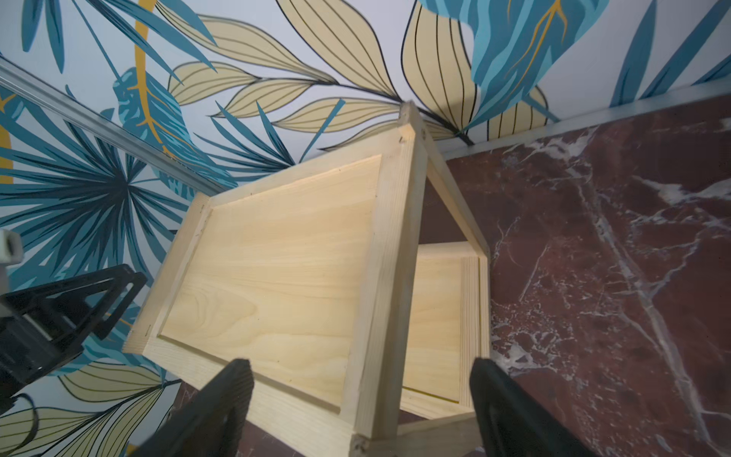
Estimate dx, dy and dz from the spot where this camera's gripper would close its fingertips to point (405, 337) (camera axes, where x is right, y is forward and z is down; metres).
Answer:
(0.021, 0.027, -0.001)

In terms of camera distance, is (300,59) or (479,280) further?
(300,59)

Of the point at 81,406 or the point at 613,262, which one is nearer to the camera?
the point at 613,262

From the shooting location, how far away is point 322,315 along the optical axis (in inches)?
6.07

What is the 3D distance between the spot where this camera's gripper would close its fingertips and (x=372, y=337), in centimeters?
2.4

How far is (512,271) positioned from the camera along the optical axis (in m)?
0.296

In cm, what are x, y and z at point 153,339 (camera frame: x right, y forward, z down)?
(-21.2, 26.4, 11.0)

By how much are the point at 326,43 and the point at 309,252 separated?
27.9 cm

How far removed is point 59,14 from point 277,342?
0.557 meters

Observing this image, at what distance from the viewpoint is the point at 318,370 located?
141mm

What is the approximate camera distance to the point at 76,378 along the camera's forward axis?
0.511 metres

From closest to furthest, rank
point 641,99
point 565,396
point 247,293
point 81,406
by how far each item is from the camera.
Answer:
point 247,293, point 565,396, point 641,99, point 81,406

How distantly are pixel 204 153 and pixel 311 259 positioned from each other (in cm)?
56.8

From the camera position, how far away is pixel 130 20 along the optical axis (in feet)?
1.168

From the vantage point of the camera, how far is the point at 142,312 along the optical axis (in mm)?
285

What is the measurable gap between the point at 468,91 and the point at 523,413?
1.207 feet

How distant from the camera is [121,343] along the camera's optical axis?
0.568 m

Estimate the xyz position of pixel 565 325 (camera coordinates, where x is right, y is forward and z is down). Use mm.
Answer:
(202, 251, 91)

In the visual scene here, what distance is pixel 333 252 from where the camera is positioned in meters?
0.169

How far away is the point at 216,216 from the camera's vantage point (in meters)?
0.304

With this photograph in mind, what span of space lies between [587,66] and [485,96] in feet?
0.347

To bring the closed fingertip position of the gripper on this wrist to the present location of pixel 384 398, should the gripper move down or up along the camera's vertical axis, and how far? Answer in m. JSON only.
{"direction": "down", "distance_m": 0.018}

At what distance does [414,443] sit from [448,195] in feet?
0.511

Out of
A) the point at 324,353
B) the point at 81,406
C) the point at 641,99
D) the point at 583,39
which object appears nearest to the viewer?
the point at 324,353

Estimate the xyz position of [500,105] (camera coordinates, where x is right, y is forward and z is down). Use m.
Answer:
(0.195, 0.354, -0.154)

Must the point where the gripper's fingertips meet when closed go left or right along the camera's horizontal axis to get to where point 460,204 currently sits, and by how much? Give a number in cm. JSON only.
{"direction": "right", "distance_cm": 8.9}

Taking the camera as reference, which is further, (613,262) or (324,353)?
(613,262)
